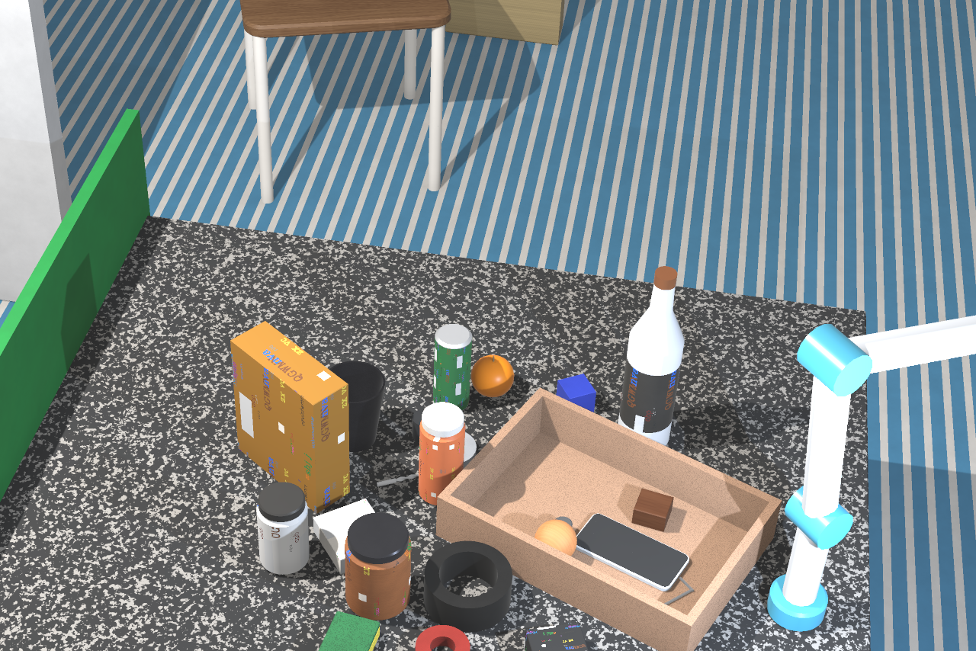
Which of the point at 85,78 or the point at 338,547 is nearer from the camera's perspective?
the point at 338,547

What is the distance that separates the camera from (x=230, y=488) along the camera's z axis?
2.37 meters

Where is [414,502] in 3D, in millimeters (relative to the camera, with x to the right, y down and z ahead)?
(-101, 244, 2361)

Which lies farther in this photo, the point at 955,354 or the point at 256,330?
the point at 256,330

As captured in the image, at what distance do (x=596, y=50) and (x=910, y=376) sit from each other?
1.34 meters

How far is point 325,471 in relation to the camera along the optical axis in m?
2.30

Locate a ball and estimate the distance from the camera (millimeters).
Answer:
(557,536), 2250 millimeters

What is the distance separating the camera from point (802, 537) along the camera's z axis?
2.13 meters

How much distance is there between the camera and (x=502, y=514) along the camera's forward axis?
234.8cm

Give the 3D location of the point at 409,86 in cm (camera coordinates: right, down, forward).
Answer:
(-19.2, -58.2, 417.4)

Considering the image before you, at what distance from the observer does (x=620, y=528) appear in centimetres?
232.6

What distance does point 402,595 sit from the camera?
7.181 feet

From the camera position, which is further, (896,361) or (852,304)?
(852,304)

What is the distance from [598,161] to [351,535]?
2044 millimetres

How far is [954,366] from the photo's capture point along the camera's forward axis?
3.54 metres

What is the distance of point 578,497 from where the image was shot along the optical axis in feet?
7.80

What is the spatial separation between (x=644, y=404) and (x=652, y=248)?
4.705 feet

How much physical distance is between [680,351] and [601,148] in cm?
178.8
